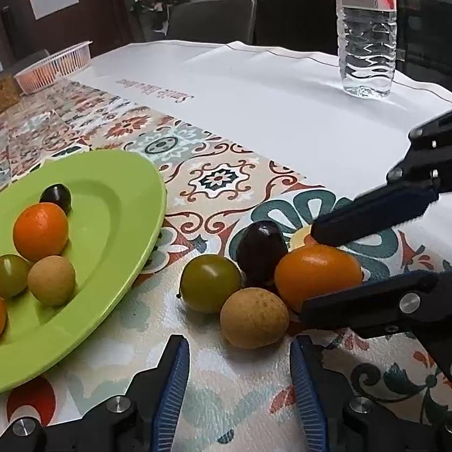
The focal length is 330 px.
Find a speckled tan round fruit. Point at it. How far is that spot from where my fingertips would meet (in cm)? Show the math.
Where the fingertips would meet: pixel (238, 345), depth ≈ 13.1 cm
Speckled tan round fruit: pixel (253, 318), depth ≈ 12.4 cm
Ahead = object depth - fingertip depth = 12.4 - 13.1 = -0.7 cm
Right of the fingertips ≈ 0.6 cm
Down from the fingertips ≈ -1.3 cm
Straight-line distance = sqrt(ahead^2 + right^2 + down^2) = sqrt((-0.7)^2 + 0.6^2 + (-1.3)^2) = 1.6 cm
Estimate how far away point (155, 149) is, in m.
0.273
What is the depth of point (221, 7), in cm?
58.7
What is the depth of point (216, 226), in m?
0.193
